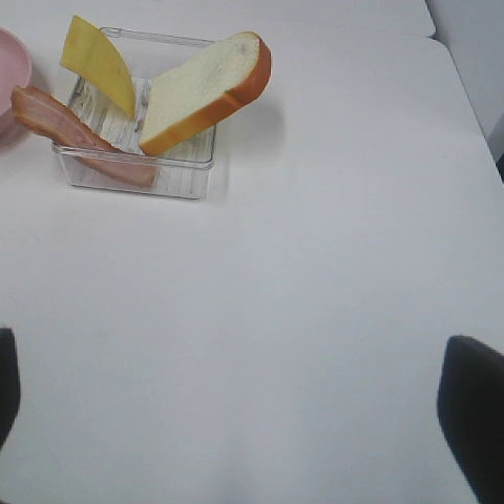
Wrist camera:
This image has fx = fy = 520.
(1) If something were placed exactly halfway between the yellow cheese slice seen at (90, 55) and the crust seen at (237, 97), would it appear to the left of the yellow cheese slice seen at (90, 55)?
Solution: no
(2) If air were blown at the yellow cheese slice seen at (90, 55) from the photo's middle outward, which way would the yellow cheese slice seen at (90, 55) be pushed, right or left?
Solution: left
